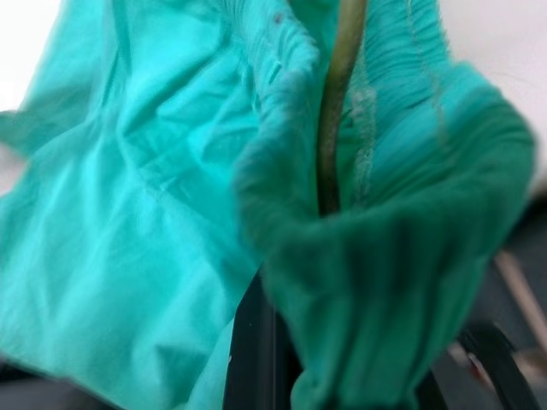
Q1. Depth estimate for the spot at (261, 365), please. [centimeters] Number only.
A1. 6.0

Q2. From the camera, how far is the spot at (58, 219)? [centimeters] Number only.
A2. 19.8

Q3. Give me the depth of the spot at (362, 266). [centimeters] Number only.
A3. 7.5

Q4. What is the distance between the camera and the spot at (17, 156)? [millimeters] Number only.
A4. 223

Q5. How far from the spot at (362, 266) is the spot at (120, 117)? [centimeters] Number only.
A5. 17.4

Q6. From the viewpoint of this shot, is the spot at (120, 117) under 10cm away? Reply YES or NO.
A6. NO.

